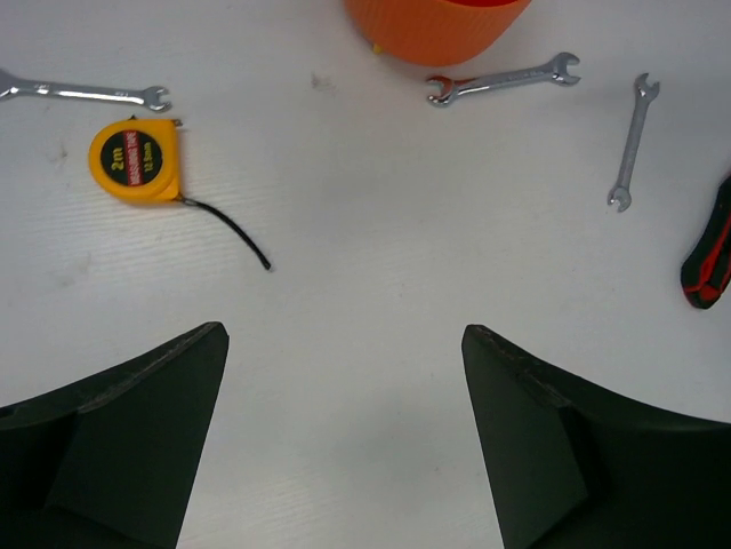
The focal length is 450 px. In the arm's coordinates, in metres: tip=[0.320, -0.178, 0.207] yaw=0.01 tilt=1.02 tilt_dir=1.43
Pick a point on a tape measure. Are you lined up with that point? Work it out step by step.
Tape measure: at (133, 153)
Going straight down, the gripper lands at: (294, 332)
Gap right in the picture ~ -0.114 m
Gap up in the picture ~ 0.119 m
Picture right, in the arm's axes = (cos(yaw), sin(yaw)) = (cos(0.01), sin(0.01)) = (1.000, 0.010)
Picture up, in the arm's axes = (-sin(yaw), cos(yaw)) = (-0.010, 1.000)
Move = gap right * picture right + gap up * picture up = -0.114 * (1.000, 0.010) + 0.119 * (-0.010, 1.000) = (-0.115, 0.118) m
Target = tip + move = (0.320, -0.178) + (-0.115, 0.118) = (0.205, -0.060) m
Distance to move = sqrt((-0.115)**2 + 0.118**2) = 0.165 m
Lined up (within 0.02 m)? 0.165 >= 0.02, so no
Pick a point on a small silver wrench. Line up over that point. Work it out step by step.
Small silver wrench: at (135, 96)
Going straight down, the gripper lands at: (294, 332)
Gap right in the picture ~ -0.119 m
Gap up in the picture ~ 0.169 m
Picture right, in the arm's axes = (cos(yaw), sin(yaw)) = (cos(0.01), sin(0.01)) = (1.000, 0.010)
Picture up, in the arm's axes = (-sin(yaw), cos(yaw)) = (-0.010, 1.000)
Move = gap right * picture right + gap up * picture up = -0.119 * (1.000, 0.010) + 0.169 * (-0.010, 1.000) = (-0.121, 0.168) m
Target = tip + move = (0.320, -0.178) + (-0.121, 0.168) = (0.199, -0.010) m
Distance to move = sqrt((-0.121)**2 + 0.168**2) = 0.207 m
Lined up already (within 0.02 m)? 0.207 >= 0.02, so no
